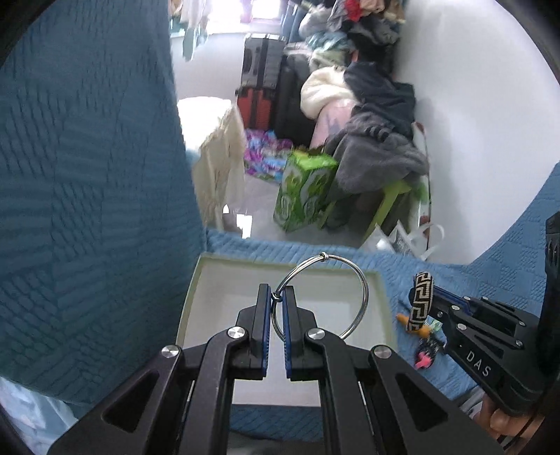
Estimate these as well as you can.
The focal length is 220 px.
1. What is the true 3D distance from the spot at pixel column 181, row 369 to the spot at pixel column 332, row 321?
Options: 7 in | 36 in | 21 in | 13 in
13 in
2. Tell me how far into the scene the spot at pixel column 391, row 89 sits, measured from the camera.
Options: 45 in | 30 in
30 in
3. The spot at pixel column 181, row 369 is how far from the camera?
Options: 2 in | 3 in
2 in
